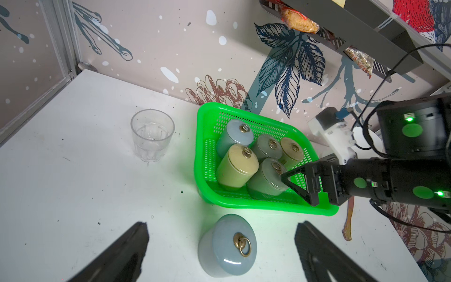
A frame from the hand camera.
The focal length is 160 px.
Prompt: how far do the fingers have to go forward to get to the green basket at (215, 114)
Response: 13.7 inches

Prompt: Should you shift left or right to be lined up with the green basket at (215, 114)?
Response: left

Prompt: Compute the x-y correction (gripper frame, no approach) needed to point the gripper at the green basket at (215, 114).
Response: 0.8 inches to the left, 2.0 inches down

